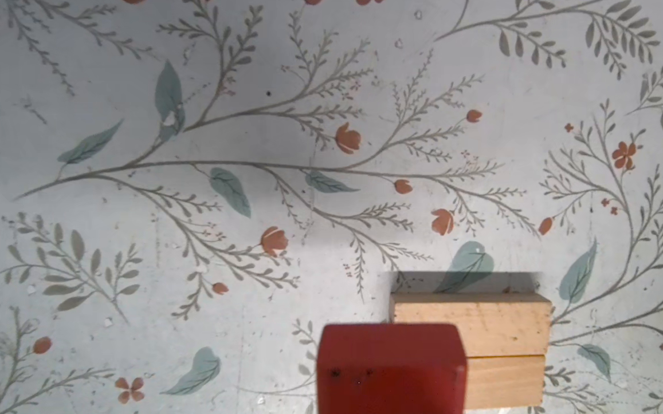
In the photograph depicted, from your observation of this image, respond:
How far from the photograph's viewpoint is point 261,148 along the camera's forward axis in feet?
0.571

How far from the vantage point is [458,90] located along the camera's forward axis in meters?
0.173

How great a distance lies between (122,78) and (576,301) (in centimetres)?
22.6

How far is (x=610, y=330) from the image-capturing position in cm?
18.0

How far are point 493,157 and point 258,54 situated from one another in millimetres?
111

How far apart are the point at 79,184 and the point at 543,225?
0.205 meters

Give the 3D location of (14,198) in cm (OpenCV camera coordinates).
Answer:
(-12.4, -0.2, 17.5)

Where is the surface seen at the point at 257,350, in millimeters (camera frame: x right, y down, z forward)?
(-33, 62, 179)

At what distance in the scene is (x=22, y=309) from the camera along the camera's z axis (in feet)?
0.583

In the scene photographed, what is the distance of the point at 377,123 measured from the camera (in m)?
0.174

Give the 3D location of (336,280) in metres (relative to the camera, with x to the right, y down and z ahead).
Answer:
(0.003, 0.032, 0.177)

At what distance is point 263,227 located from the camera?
6.93 inches

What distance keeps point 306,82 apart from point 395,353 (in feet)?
0.418

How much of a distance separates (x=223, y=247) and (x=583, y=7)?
0.629 feet

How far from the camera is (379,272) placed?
177 mm

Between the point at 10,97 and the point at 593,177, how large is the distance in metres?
0.251

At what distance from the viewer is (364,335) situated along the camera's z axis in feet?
0.260

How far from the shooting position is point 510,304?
16.4 centimetres
